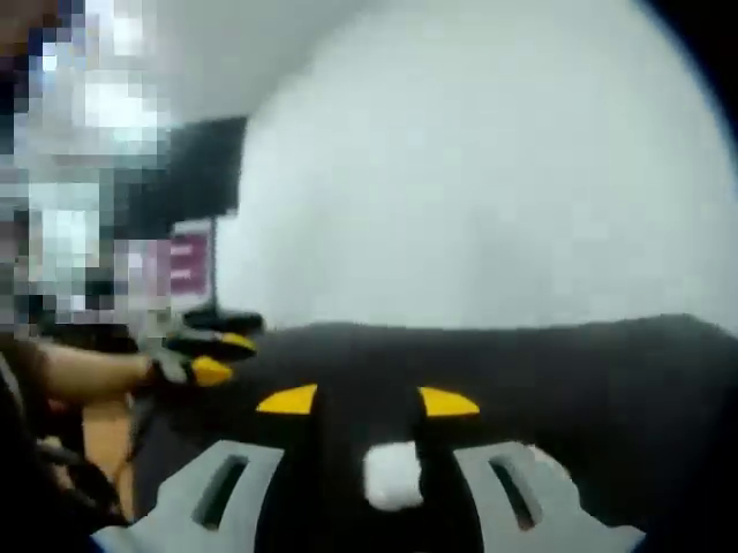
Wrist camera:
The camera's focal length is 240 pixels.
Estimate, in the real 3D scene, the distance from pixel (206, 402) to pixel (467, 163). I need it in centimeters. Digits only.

74.5

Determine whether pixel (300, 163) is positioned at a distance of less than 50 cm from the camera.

no

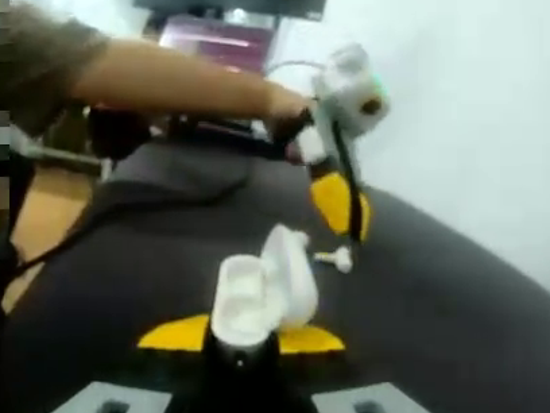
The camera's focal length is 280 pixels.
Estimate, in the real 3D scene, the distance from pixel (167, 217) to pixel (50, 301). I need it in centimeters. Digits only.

13.5

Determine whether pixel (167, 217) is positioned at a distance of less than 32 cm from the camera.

yes

